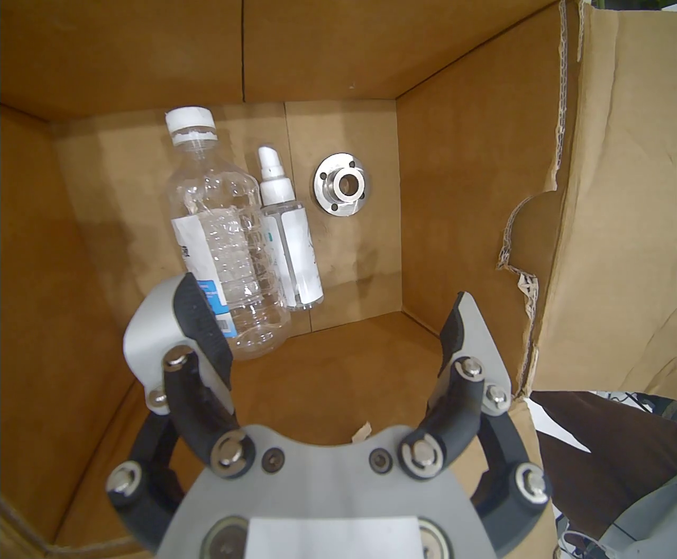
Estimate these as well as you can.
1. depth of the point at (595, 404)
About 63.6 centimeters.
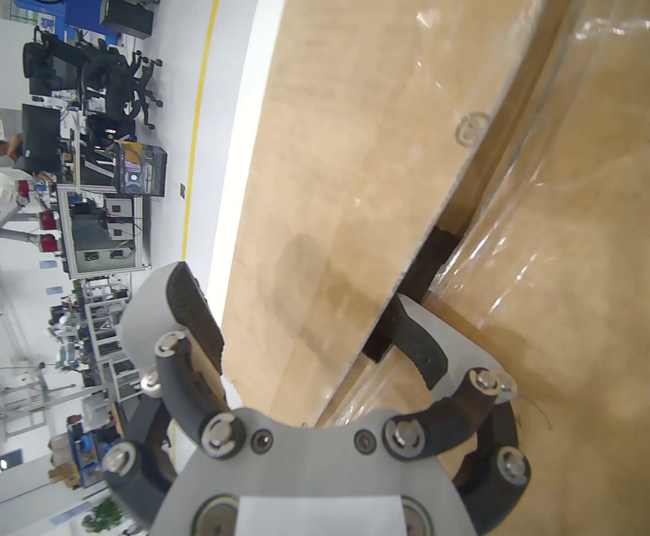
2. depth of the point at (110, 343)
About 390.4 centimeters.
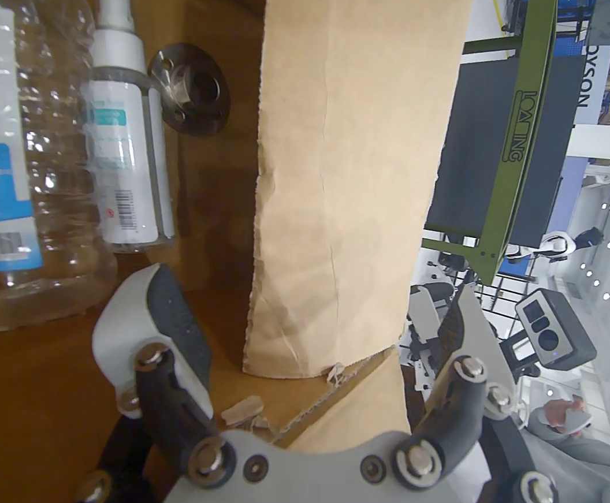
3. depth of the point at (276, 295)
About 12.3 centimeters.
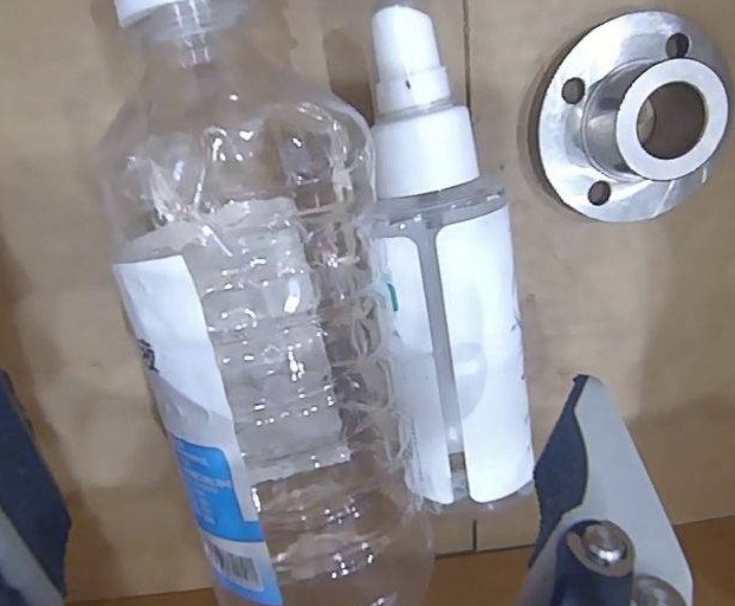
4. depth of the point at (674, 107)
About 17.0 centimeters.
